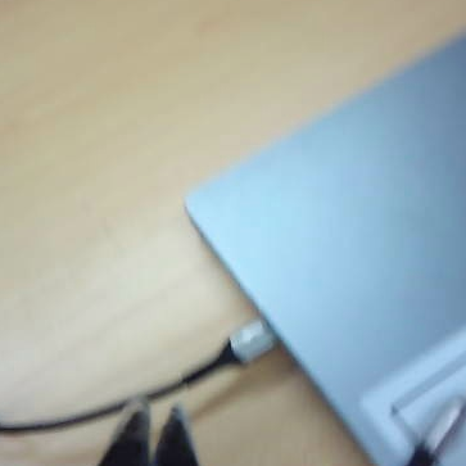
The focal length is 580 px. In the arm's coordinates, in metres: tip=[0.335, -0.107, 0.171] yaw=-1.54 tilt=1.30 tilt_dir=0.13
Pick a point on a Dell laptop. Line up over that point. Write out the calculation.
Dell laptop: at (430, 222)
Where the gripper would land: below the picture
Offset right in the picture: about 0.067 m
Offset up in the picture: about 0.127 m
Picture right, in the arm's axes = (cos(yaw), sin(yaw)) = (cos(-1.54), sin(-1.54)) = (0.031, -1.000)
Picture up, in the arm's axes = (-sin(yaw), cos(yaw)) = (1.000, 0.031)
Move = offset right * picture right + offset up * picture up = 0.067 * (0.031, -1.000) + 0.127 * (1.000, 0.031) = (0.129, -0.063) m
New position = tip + move = (0.335, -0.107) + (0.129, -0.063) = (0.464, -0.170) m
Distance to move = sqrt(0.129^2 + (-0.063)^2) = 0.144 m
Lined up to begin with (within 0.02 m)? 0.144 >= 0.02, so no
